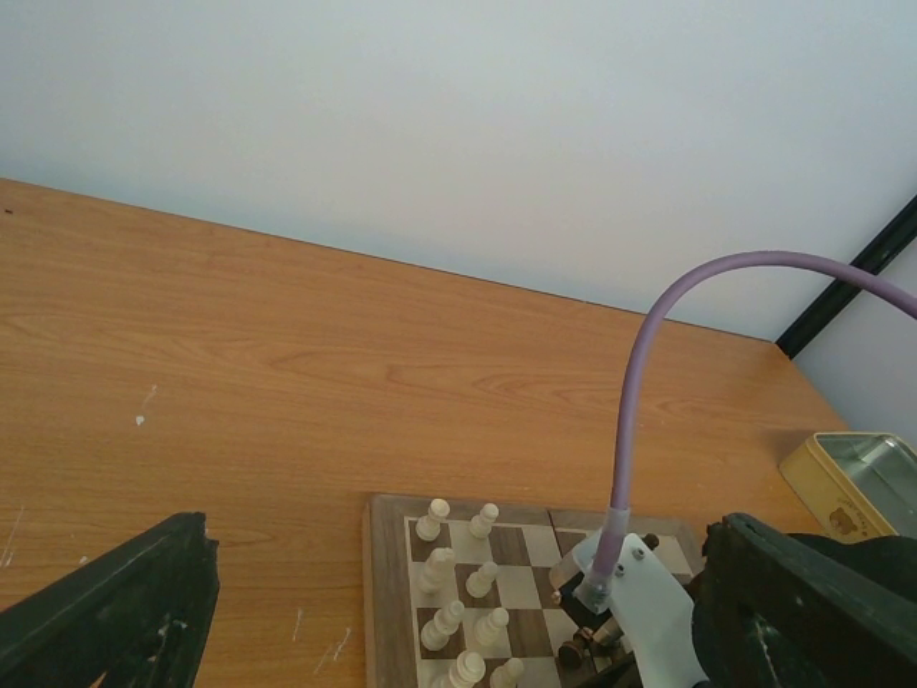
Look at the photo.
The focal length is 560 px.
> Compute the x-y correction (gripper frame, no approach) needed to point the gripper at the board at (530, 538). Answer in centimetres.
Go 5.3 centimetres right and 23.5 centimetres down.
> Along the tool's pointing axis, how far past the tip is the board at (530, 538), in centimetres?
About 25.0 centimetres along the axis.
